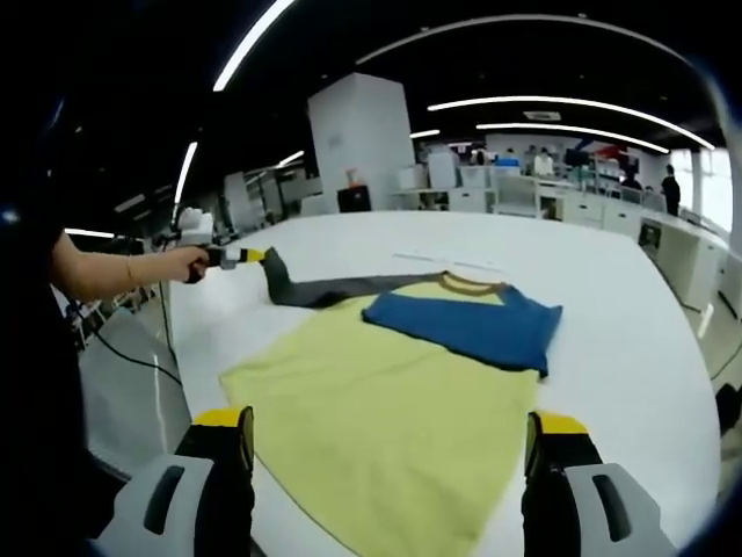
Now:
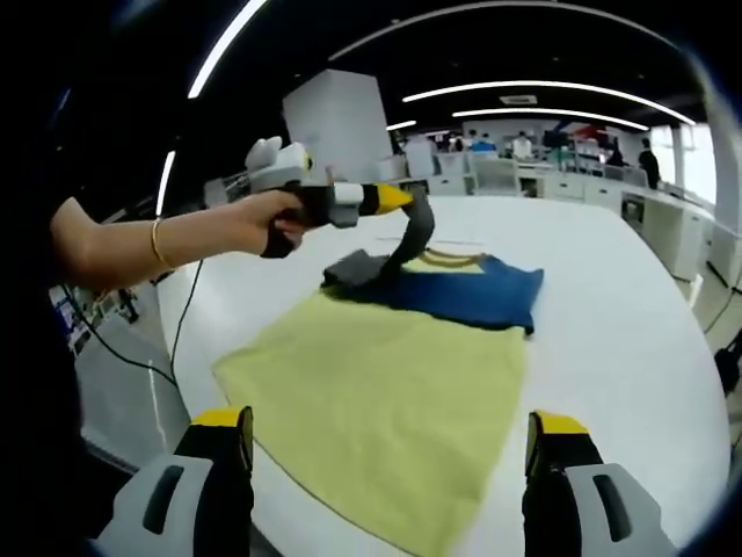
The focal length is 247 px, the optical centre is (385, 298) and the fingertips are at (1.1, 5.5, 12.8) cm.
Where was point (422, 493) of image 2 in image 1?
[421, 529]
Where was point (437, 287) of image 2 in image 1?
[454, 317]
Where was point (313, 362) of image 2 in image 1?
[321, 386]
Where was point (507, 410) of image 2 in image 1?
[512, 456]
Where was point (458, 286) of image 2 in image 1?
[476, 317]
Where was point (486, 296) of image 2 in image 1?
[503, 332]
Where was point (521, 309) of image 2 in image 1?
[537, 349]
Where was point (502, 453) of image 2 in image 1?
[503, 497]
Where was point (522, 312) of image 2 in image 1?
[538, 353]
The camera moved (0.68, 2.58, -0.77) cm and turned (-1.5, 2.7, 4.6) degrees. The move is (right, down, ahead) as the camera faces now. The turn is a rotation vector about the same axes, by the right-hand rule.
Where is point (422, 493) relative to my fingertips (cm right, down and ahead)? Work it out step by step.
Match in image 1: (421, 529)
Lens distortion: too large to triangulate
Depth by eye ≈ 13.2 cm
Right of the camera ≈ 2.6 cm
Down from the camera ≈ 13.7 cm
From the fingertips = (right, down, depth) - fingertips = (2.6, 13.7, 13.2) - (1.1, 5.5, 12.8) = (1.5, 8.2, 0.4) cm
Between the fingers? no
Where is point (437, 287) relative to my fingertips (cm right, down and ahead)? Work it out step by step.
Match in image 1: (454, 317)
Lens distortion: small
Corrected for the turn = (454, 317) rotated by (1.5, -2.7, -4.6) degrees = (443, 305)
Shift in y = 305 - 287 = 18 px
Pixels from centre = 305 - 298 = 7 px
Depth = (focal length × move down - pixels from centre × move ahead) / shift = (247 × 2.58 - 7 × (-0.77)) / 18 = (637.26 - (-5.39)) / 18 = 642.65 / 18 = 35.7 cm
Right of the camera ≈ 7.7 cm
Down from the camera ≈ -1.7 cm
From the fingertips = (right, down, depth) - fingertips = (7.7, -1.7, 35.7) - (1.1, 5.5, 12.8) = (6.6, -7.2, 22.9) cm
Between the fingers? no
